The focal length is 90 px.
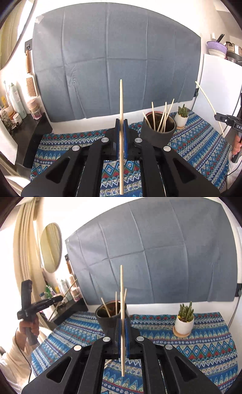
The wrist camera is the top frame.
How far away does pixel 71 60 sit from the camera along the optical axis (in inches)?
13.55

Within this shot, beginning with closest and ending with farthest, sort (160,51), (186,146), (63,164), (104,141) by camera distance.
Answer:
1. (63,164)
2. (104,141)
3. (186,146)
4. (160,51)

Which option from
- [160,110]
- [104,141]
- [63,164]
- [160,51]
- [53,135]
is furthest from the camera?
[160,110]

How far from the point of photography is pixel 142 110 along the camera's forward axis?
58.0 cm

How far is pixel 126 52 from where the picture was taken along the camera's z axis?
394mm

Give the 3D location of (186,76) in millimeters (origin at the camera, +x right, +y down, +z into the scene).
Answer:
(506, -174, 565)

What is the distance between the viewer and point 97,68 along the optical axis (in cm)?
39.3

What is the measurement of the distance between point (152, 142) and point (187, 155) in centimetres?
22.9

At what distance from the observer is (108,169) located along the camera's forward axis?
0.25 m

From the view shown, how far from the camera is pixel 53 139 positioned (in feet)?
1.09

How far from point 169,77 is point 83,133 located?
1.920 ft

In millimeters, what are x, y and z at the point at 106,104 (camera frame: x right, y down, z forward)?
(-75, 29, 488)

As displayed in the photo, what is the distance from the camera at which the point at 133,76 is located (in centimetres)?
45.5

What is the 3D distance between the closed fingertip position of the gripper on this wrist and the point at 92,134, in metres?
0.32

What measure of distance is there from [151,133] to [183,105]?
334 mm

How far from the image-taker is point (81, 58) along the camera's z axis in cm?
35.4

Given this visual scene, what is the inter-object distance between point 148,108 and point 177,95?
26.7 cm

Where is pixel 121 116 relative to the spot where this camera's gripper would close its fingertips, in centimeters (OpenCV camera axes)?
(0.2, -0.9, 0.5)

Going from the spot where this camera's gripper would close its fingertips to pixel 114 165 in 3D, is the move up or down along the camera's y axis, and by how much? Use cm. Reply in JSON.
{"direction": "down", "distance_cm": 20.0}

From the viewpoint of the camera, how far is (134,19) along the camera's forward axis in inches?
12.76

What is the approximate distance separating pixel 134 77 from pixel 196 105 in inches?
30.70

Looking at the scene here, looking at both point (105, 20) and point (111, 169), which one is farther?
point (105, 20)

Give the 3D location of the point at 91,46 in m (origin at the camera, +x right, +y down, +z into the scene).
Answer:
(-0.125, -0.227, 0.342)

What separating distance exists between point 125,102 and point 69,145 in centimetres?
36.1

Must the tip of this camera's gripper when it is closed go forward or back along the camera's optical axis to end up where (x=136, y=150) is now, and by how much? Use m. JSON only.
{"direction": "back", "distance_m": 0.062}

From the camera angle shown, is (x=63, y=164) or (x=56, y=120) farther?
(x=56, y=120)

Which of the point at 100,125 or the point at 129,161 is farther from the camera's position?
the point at 100,125
